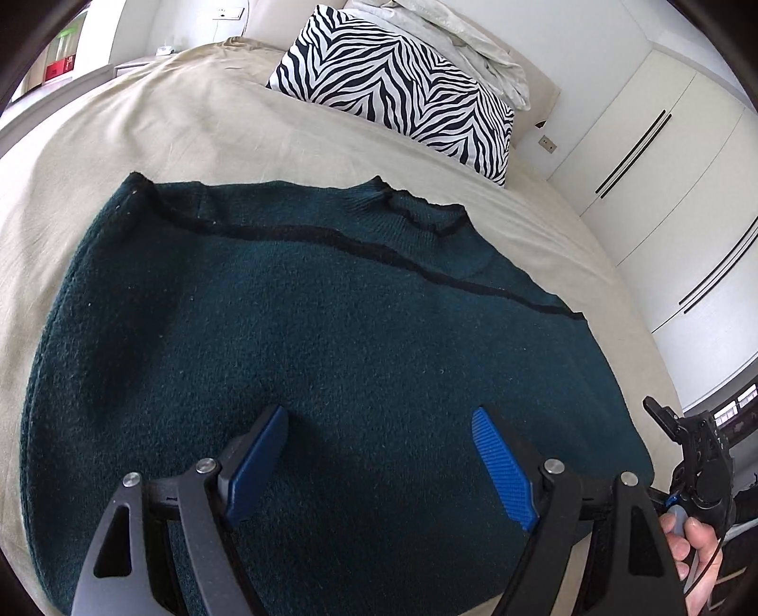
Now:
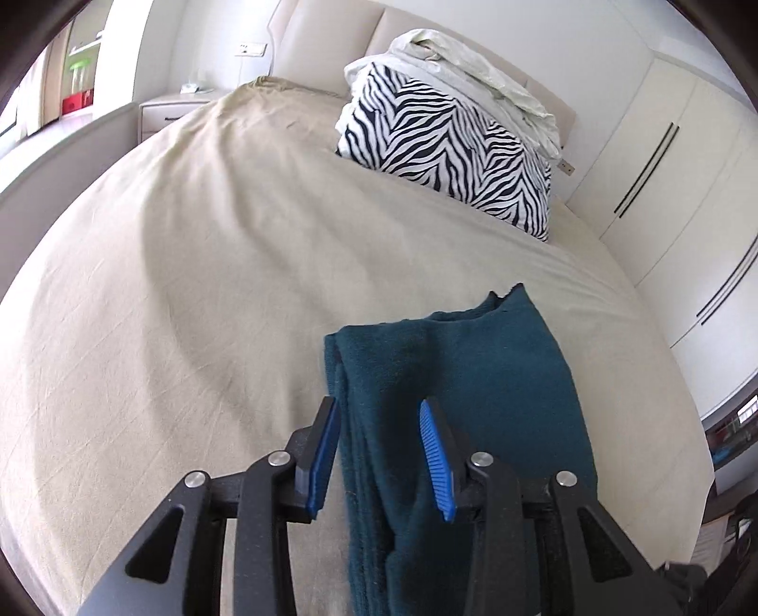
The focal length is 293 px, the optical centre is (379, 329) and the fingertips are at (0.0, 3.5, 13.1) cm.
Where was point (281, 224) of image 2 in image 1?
[159, 127]
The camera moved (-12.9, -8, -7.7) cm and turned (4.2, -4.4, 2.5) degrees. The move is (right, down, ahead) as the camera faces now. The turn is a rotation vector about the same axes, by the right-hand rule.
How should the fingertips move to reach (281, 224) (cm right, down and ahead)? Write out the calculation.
Same point in image 1: (159, 127)
Lens distortion: too large to triangulate
Depth ≈ 30.5 cm
Right of the camera ≈ -11.2 cm
Down from the camera ≈ -12.0 cm
Offset = (right, down, depth) - fingertips = (-11.2, -12.0, 30.5) - (0.0, 3.5, 13.1) = (-11.2, -15.5, 17.4) cm
Is that point where the fingertips would close? no
